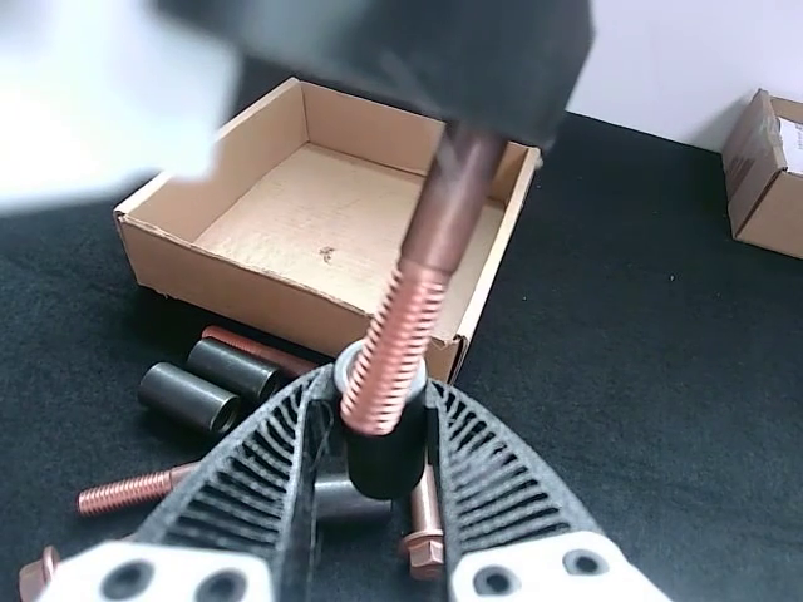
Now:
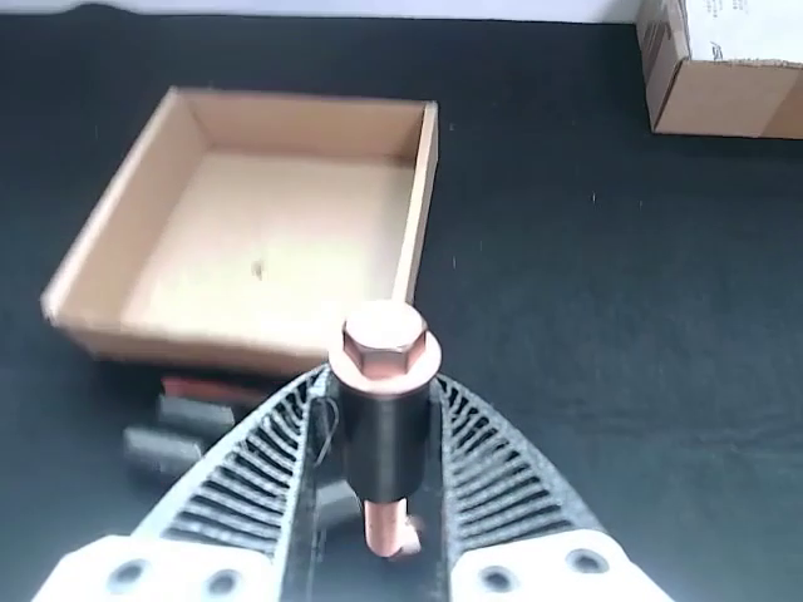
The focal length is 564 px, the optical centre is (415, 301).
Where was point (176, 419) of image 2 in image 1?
[207, 366]
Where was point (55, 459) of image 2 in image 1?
[65, 370]
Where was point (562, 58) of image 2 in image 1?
[650, 161]
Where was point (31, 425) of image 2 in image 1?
[51, 332]
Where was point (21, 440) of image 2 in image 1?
[35, 343]
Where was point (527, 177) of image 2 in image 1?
[607, 245]
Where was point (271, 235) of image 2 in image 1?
[347, 227]
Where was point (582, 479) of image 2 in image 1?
[637, 542]
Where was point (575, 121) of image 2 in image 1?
[658, 212]
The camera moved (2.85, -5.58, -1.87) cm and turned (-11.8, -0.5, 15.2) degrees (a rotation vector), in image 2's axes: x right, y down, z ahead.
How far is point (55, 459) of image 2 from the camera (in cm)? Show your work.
In image 1: (65, 370)
Lens distortion: small
Without the rotation = (65, 370) rotated by (11.8, 0.5, -15.2) degrees = (93, 341)
Shift in y = 341 - 459 = -118 px
Pixels from centre = 341 - 301 = 40 px
Depth = (focal length * move down - pixels from centre * move ahead) / shift = (564 * (-5.58) - 40 * (-1.87)) / (-118) = (-3147.12 - (-74.8)) / (-118) = -3072.32 / (-118) = 26.0 cm
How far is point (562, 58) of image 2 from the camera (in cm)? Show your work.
In image 1: (650, 161)
Lens distortion: small
Without the rotation = (650, 161) rotated by (11.8, 0.5, -15.2) degrees = (612, -36)
Shift in y = -36 - 58 = -94 px
Pixels from centre = -36 - 301 = -337 px
Depth = (focal length * move down - pixels from centre * move ahead) / shift = (564 * (-5.58) - (-337) * (-1.87)) / (-94) = (-3147.12 - 630.19) / (-94) = -3777.31 / (-94) = 40.2 cm
